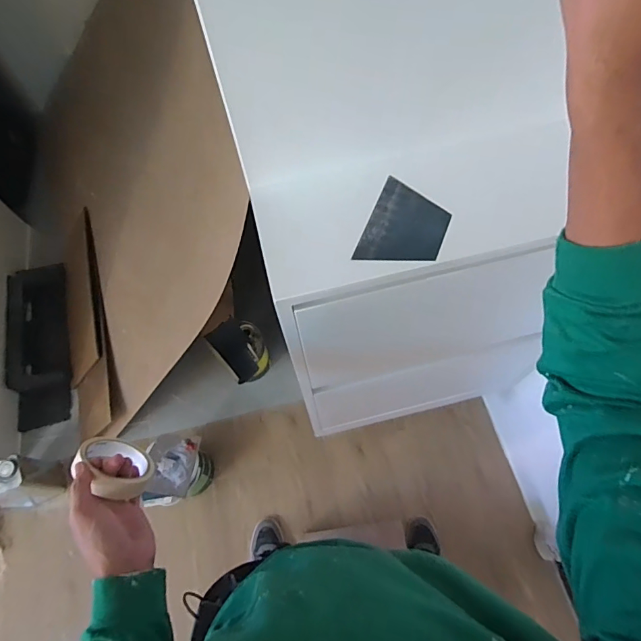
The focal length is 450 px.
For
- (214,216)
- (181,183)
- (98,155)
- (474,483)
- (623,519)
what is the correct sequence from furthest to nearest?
(98,155) → (474,483) → (181,183) → (214,216) → (623,519)

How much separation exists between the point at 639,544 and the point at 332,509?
1.308 meters

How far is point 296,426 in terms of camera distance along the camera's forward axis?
154.4 cm

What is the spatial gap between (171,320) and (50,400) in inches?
29.34

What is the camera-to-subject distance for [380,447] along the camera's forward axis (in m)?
1.556

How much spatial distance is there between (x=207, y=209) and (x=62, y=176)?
0.970 m

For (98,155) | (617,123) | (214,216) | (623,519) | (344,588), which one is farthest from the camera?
(98,155)

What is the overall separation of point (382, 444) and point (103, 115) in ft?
5.060

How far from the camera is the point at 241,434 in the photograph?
5.114ft

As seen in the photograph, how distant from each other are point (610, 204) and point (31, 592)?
72.88 inches

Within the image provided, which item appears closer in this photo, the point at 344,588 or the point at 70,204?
the point at 344,588

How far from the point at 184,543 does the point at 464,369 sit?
3.400 feet

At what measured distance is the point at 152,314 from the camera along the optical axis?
1377mm

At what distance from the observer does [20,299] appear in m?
1.702

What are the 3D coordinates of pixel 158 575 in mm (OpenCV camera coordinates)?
(-174, 275, 483)

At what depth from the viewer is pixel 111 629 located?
0.428 metres

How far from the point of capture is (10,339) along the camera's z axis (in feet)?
5.512

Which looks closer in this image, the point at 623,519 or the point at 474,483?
the point at 623,519

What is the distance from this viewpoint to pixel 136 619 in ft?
1.457

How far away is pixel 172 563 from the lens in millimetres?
1371

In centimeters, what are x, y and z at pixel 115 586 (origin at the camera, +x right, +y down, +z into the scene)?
(-20.3, 26.3, 44.2)

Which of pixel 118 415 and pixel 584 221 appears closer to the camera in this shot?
pixel 584 221

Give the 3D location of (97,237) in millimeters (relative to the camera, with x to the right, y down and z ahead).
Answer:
(-825, -306, 1656)
